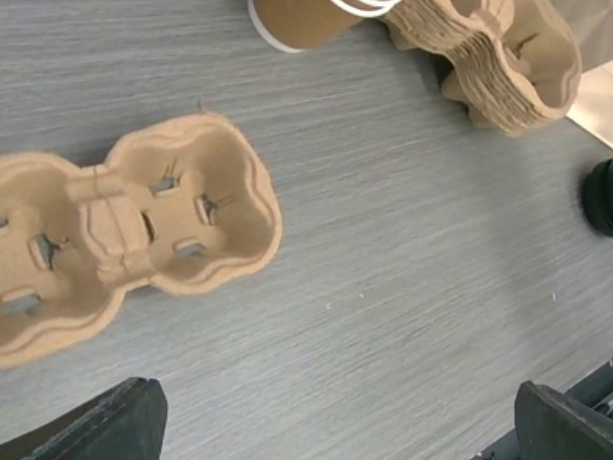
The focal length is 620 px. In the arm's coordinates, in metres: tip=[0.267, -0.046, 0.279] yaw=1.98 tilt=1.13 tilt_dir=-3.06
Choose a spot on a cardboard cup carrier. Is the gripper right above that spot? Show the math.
Cardboard cup carrier: pixel (86, 243)
Going straight down, the gripper lands at: (90, 402)
Gap right in the picture ≈ -0.015 m
Gap up in the picture ≈ 0.085 m
Picture right, in the arm's axes = (cos(yaw), sin(yaw)) = (cos(1.98), sin(1.98)) = (-0.398, 0.917)
Picture up, in the arm's axes = (-sin(yaw), cos(yaw)) = (-0.917, -0.398)
Move = gap right × picture right + gap up × picture up = -0.015 × (-0.398, 0.917) + 0.085 × (-0.917, -0.398) = (-0.072, -0.048) m
Goal = tip + move = (0.267, -0.046) + (-0.072, -0.048) = (0.195, -0.094) m
Distance to move = √((-0.072)² + (-0.048)²) = 0.087 m
Lined up (within 0.02 m)? 0.087 ≥ 0.02, so no
